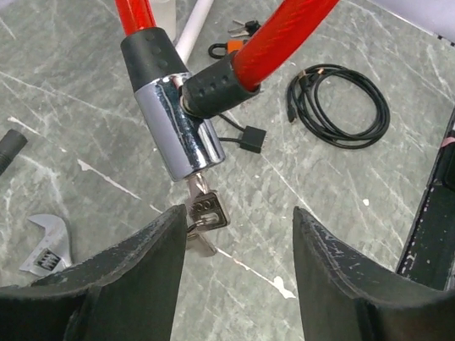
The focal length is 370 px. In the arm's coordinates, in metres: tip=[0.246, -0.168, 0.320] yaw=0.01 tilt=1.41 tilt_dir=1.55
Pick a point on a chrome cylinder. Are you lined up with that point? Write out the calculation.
Chrome cylinder: pixel (176, 132)
Where the gripper would land if it went straight down: (207, 318)
Gap right in the image ≈ -0.028 m
Gap up in the image ≈ 0.023 m
Image right, in the arm's axes = (cos(yaw), sin(yaw)) = (cos(0.01), sin(0.01)) = (1.000, 0.010)
Image up, in the arm's axes = (-sin(yaw), cos(yaw)) = (-0.010, 1.000)
Move = gap right × image right + gap up × image up = -0.028 × (1.000, 0.010) + 0.023 × (-0.010, 1.000) = (-0.028, 0.023) m
Target = tip + move = (0.246, -0.168) + (-0.028, 0.023) = (0.218, -0.145) m
Distance to move = √((-0.028)² + 0.023²) = 0.036 m
Lined up (within 0.02 m)? 0.036 ≥ 0.02, so no
